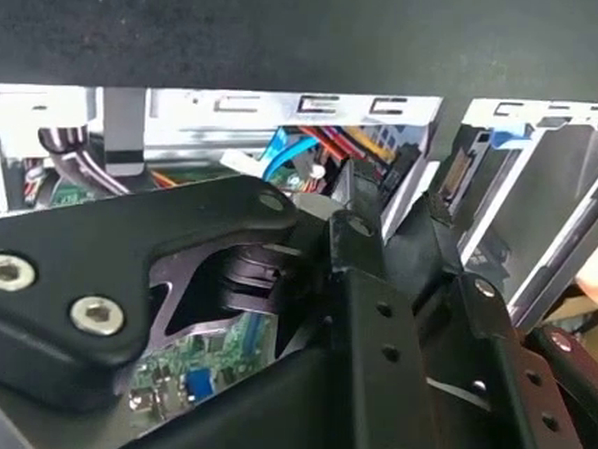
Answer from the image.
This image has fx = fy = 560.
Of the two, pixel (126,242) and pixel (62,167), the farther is pixel (62,167).
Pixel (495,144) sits 20 cm from the camera.
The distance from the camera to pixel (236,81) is 13 cm.
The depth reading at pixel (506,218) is 31 cm.
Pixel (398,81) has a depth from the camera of 15 cm.
